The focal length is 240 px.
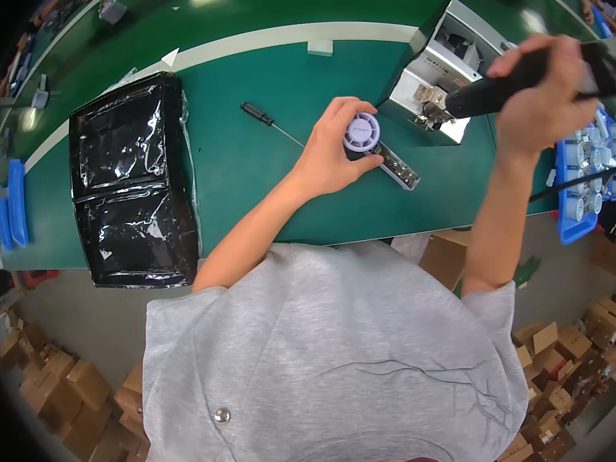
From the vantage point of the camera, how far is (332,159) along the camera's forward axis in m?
0.284

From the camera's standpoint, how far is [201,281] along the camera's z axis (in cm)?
33.5

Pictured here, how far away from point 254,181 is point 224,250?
119 millimetres

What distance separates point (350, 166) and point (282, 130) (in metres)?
0.131

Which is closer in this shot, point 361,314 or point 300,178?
point 361,314

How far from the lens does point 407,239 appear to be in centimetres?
114.2

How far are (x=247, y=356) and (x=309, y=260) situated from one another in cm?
16.5

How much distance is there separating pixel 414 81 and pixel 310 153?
17.4 centimetres

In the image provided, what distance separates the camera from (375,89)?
317 millimetres

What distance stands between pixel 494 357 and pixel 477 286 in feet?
0.391

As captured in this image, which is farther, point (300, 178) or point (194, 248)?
point (194, 248)

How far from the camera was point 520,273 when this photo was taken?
1.272m

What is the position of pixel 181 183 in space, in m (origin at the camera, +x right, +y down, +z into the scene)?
(-0.209, -0.075, 0.351)

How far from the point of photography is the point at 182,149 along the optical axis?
1.121ft

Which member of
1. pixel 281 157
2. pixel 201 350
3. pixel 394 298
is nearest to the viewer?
pixel 201 350

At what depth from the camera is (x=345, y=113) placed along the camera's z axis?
0.269 metres

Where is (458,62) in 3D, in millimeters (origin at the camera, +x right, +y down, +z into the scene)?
(167, -197, 187)

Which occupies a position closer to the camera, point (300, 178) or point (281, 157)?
point (300, 178)

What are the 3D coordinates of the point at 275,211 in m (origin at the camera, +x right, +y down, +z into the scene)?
(-0.041, -0.025, 0.307)

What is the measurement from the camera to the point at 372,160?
31.1 centimetres

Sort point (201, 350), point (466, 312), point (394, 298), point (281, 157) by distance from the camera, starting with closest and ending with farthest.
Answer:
point (201, 350) → point (466, 312) → point (394, 298) → point (281, 157)

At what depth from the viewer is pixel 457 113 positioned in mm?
193

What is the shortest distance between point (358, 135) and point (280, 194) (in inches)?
5.01
